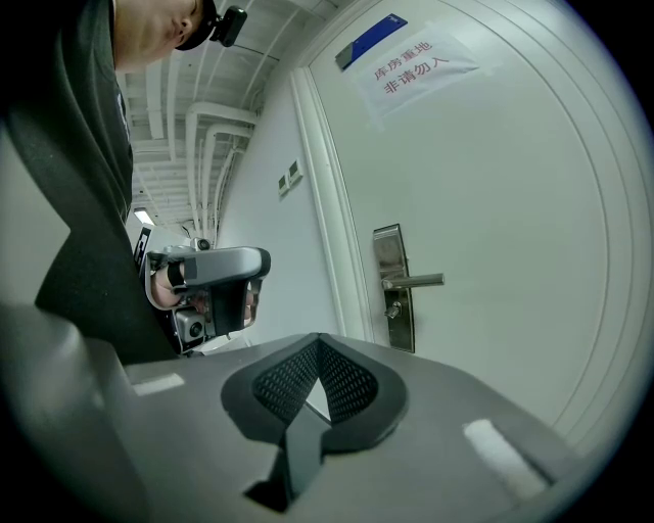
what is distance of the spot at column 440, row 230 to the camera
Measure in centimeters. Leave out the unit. 27.4
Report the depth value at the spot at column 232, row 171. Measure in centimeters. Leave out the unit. 157.1
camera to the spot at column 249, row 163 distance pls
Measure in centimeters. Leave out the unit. 107.2
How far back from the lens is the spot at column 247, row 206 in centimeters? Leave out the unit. 116.8
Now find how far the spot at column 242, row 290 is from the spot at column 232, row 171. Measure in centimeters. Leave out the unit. 208.6
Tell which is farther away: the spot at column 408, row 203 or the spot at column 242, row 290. spot at column 408, row 203
